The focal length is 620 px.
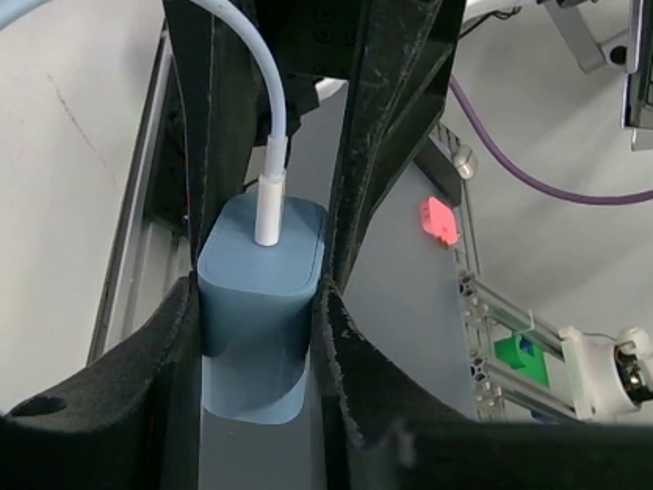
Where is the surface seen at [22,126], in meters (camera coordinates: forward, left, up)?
(0.435, 0.224, 0.088)

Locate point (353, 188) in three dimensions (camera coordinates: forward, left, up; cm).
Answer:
(14.4, -0.6, 1.3)

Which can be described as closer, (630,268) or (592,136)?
(592,136)

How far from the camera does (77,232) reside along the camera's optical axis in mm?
441

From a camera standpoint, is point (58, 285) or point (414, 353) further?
point (414, 353)

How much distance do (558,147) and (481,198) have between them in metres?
0.194

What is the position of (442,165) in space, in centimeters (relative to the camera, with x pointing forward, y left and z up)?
(94.1, -17.5, 12.2)

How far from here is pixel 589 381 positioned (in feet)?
3.204

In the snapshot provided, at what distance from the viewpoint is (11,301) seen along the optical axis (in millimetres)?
386

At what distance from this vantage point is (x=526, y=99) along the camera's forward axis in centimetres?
103.2

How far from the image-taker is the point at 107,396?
3.07 inches

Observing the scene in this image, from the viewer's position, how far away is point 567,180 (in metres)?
1.156

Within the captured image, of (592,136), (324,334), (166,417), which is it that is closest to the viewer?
(166,417)

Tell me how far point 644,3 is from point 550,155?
21.70 inches

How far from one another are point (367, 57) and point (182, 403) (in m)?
0.083

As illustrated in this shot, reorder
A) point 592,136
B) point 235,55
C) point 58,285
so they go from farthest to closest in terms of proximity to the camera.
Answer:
1. point 592,136
2. point 58,285
3. point 235,55

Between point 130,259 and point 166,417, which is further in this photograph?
point 130,259

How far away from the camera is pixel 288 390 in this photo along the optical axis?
0.496ft

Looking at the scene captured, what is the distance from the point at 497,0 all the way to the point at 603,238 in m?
0.981

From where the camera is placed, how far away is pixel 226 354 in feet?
0.470

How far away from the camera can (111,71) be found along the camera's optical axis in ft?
1.717

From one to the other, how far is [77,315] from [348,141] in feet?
1.110

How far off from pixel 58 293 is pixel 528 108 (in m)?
0.863
